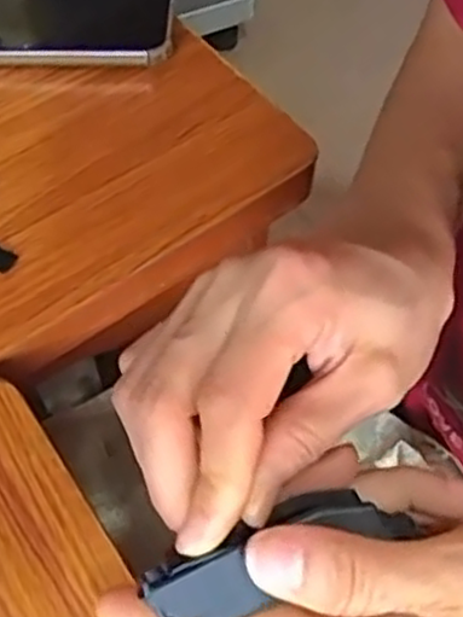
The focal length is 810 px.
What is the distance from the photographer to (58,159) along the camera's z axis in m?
0.428

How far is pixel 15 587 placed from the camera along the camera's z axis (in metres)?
0.324

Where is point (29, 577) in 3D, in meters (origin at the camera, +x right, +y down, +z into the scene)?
(-0.079, 0.103, 0.325)

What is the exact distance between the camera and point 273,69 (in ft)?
5.121

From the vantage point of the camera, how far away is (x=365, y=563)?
21.9 cm

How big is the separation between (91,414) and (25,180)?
0.479ft

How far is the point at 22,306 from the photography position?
0.385 meters

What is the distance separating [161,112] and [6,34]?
0.243 meters

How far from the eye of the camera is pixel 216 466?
0.733 feet

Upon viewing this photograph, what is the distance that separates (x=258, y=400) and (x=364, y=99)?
1.527m

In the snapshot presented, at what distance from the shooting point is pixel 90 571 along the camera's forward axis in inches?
12.84

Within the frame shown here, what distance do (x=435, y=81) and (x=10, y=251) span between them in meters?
0.219

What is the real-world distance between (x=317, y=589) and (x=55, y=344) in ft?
0.689

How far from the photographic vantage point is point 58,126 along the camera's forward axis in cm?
43.8

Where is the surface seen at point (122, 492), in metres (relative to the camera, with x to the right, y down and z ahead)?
(-0.066, 0.107, 0.496)

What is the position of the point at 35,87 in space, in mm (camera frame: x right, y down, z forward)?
(-115, -130, 454)

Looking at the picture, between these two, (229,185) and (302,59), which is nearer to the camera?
(229,185)

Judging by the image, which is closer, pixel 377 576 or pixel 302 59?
pixel 377 576

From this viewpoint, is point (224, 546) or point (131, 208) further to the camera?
point (131, 208)

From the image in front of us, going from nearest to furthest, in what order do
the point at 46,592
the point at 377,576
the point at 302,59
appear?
the point at 377,576, the point at 46,592, the point at 302,59

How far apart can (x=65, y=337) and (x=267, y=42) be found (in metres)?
1.263

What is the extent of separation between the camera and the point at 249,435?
0.224 meters

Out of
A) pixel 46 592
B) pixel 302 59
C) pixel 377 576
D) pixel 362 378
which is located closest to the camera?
pixel 377 576
